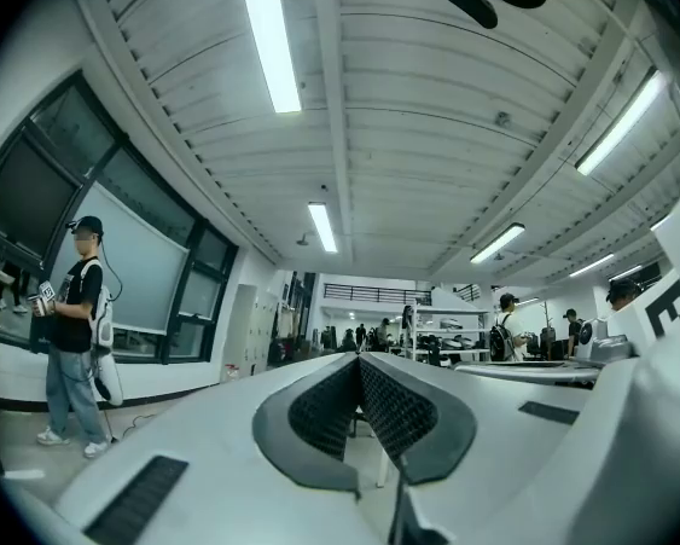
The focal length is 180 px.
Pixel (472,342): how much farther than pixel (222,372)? 0.59 m
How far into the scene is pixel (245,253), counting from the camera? 3.29 m
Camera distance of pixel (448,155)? 1.37 m
